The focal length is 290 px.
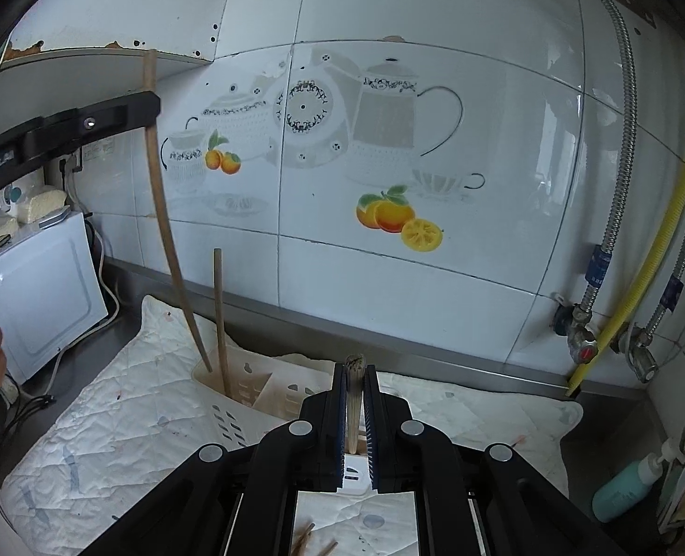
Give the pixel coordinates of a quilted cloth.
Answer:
(116, 426)

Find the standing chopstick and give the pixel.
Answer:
[219,319]

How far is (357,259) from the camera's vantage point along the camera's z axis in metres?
0.349

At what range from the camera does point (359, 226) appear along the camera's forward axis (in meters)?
0.330

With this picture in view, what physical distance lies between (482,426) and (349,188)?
37.0cm

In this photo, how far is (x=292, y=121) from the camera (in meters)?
0.301

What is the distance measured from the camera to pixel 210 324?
16.93 inches

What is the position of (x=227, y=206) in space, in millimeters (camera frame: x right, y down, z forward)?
(-160, -102, 374)

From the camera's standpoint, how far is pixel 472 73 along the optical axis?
220 mm

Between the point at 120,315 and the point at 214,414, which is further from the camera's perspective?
the point at 120,315

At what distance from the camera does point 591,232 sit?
23.6 cm

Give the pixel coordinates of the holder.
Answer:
(239,403)

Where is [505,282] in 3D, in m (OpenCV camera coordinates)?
(0.191, 0.002, 0.299)

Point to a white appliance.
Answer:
(42, 283)

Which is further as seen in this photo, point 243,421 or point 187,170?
point 187,170

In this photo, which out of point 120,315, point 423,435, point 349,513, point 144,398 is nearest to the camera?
point 423,435

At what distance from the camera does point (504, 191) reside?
0.261 meters

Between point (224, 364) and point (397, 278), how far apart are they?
22.1 centimetres

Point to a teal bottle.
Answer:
(629,488)

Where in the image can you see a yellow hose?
(655, 245)

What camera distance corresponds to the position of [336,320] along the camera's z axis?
39.5cm

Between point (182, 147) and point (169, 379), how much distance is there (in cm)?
36.5

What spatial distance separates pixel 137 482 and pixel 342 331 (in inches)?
13.95
